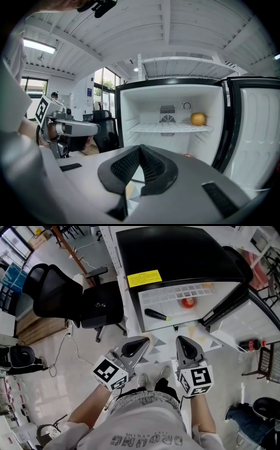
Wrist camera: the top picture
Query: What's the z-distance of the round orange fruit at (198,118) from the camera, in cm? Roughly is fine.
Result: ~22 centimetres
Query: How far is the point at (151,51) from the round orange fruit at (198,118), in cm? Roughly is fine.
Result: ~185 centimetres
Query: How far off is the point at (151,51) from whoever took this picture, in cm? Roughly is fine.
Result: ~128 centimetres
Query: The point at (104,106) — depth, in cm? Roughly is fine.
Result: ~418 centimetres
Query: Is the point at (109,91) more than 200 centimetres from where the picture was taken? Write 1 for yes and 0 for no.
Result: 1
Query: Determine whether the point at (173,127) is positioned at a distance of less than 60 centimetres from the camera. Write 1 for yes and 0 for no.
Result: 1
